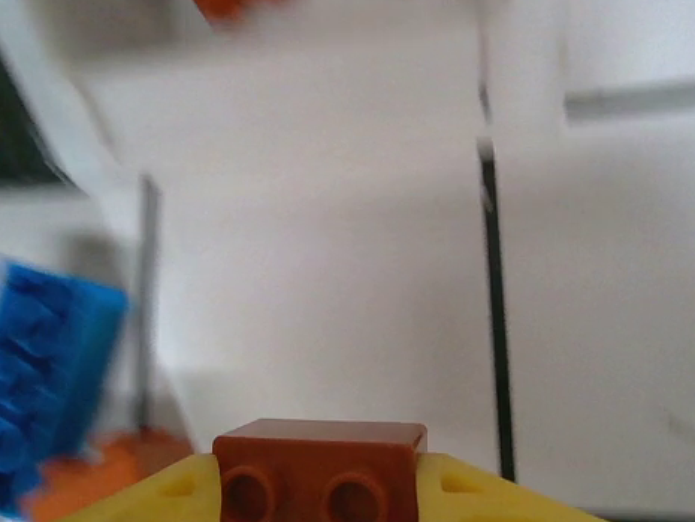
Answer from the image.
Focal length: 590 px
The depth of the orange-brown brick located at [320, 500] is 8.0cm.
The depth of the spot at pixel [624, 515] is 13.5cm.
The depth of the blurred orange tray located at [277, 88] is 13.5cm.
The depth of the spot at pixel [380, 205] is 16.3cm.
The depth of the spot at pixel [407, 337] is 15.4cm.
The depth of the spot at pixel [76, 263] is 18.0cm.
